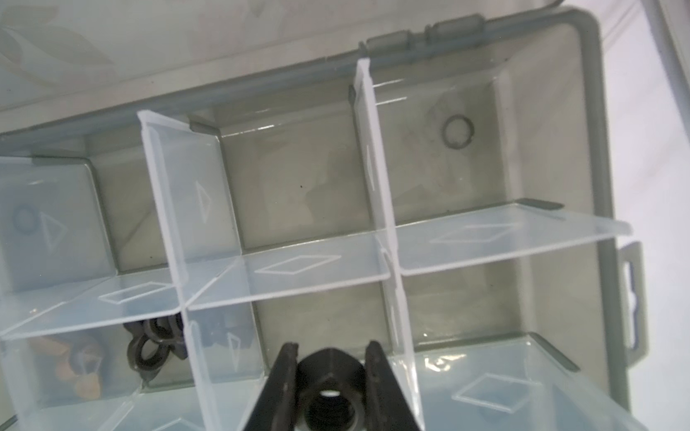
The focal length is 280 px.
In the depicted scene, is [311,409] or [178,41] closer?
[311,409]

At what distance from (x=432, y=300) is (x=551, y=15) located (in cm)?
12.0

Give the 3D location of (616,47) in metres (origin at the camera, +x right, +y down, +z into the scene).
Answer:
(0.130, -0.075, 0.138)

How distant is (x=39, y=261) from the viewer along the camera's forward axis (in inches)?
4.42

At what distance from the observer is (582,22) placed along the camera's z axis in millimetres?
91

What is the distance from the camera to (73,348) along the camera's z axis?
122mm

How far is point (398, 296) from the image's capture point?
0.305 feet

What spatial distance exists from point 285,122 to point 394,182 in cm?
6.2

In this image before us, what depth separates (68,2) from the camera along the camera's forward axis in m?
0.13

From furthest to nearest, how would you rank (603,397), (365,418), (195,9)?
1. (195,9)
2. (603,397)
3. (365,418)

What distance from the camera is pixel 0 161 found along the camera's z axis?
0.10 m

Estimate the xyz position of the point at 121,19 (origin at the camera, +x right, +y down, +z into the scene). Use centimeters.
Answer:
(-11.4, -9.3, 13.2)

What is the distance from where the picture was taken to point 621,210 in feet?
0.49

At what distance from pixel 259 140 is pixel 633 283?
16.4 cm

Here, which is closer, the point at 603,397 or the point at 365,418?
the point at 365,418

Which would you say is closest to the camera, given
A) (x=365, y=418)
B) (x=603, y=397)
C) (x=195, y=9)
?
(x=365, y=418)

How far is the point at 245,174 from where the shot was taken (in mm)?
142

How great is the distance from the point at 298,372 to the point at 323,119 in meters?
0.10

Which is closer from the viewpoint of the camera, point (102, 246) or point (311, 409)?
point (311, 409)

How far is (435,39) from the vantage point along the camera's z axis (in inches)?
3.73

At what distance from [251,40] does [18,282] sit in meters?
0.14

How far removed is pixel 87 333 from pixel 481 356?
0.19 metres

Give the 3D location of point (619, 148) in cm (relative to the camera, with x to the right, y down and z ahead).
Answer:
(13.5, -3.1, 14.4)
